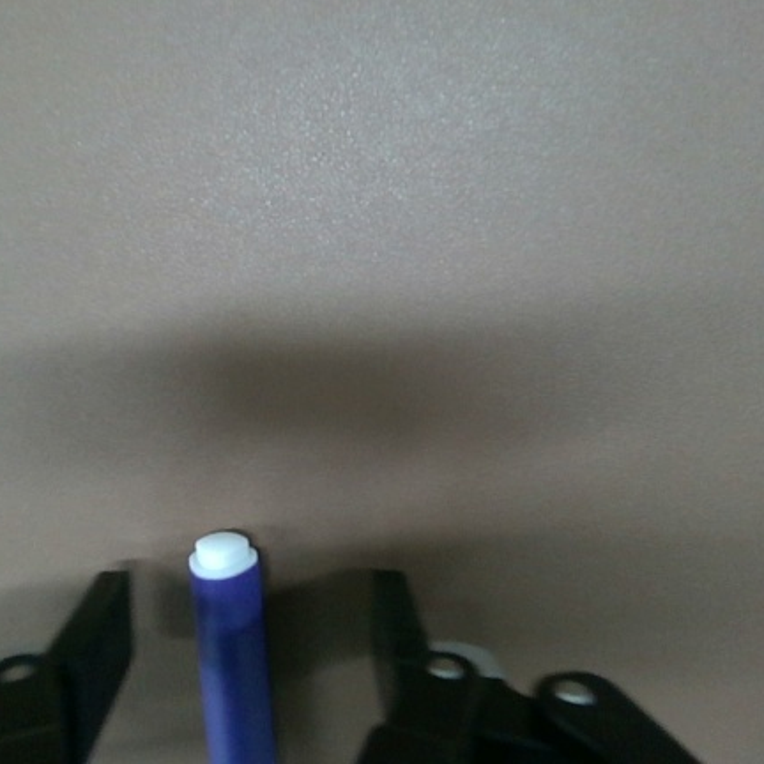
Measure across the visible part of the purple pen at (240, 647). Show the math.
Physical span ≈ 1.5 cm
Edges: (198, 651), (265, 645)
Span in the image = √((265 - 198)² + (651 - 645)²) = 67 px
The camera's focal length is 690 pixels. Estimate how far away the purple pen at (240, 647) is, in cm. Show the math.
Depth = focal length × physical span / span in the image = 690 × 1.5 / 67 = 15.4 cm
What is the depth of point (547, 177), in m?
0.136
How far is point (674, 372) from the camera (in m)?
0.138
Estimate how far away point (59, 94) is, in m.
0.142
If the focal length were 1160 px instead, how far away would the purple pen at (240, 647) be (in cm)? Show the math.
Depth = focal length × physical span / span in the image = 1160 × 1.5 / 67 = 26.0 cm
